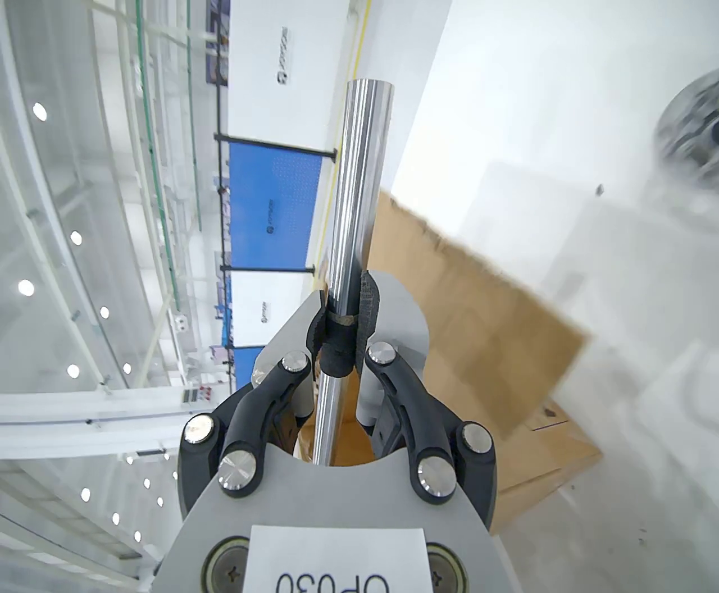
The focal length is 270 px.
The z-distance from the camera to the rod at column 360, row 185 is 4.0 inches.
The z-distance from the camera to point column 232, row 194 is 108.4 inches.
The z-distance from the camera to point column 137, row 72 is 113.2 inches.
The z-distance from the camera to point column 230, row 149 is 99.3 inches.
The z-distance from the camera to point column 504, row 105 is 10.5 inches.
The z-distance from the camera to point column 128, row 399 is 137.2 inches.
